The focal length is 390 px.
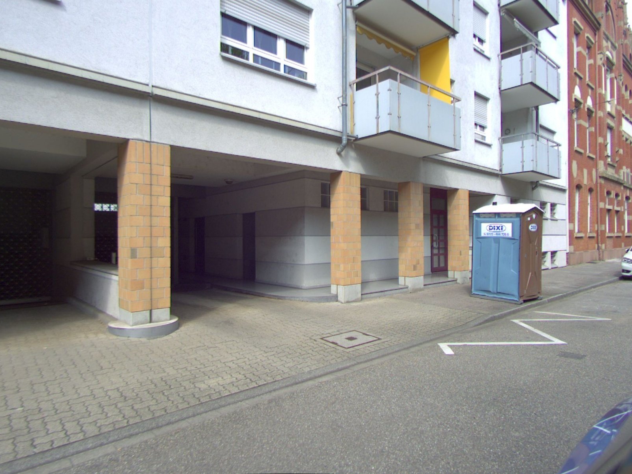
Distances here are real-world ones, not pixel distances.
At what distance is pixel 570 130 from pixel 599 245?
705cm

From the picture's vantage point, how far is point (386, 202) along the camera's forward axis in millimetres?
11976

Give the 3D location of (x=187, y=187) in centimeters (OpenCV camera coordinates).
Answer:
(-431, -162, 1289)

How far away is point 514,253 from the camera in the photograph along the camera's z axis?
30.3 feet

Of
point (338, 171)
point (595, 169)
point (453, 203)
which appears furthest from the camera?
point (595, 169)

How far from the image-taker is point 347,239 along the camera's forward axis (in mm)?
8670

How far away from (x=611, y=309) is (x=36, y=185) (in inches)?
545

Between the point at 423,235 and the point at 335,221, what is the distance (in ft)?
17.6

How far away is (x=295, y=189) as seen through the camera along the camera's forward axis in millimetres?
9885

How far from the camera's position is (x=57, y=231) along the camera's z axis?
10069 millimetres

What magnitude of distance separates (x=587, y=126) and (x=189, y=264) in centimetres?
2109

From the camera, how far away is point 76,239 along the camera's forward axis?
29.3ft

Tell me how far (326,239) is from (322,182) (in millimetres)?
1415

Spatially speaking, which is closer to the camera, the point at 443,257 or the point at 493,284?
the point at 493,284

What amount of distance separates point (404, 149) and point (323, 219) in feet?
8.56

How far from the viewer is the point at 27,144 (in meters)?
6.98

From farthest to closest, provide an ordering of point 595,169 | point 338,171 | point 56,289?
point 595,169 → point 56,289 → point 338,171

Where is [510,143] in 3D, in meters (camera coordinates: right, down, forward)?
(6.63, -3.09, 13.86)

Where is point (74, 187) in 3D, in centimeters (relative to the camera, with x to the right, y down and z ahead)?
(-570, -113, 888)

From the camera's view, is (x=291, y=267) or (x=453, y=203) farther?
(x=453, y=203)

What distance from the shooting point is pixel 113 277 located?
20.6ft

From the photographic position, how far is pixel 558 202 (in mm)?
18335

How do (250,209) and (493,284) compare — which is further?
(250,209)
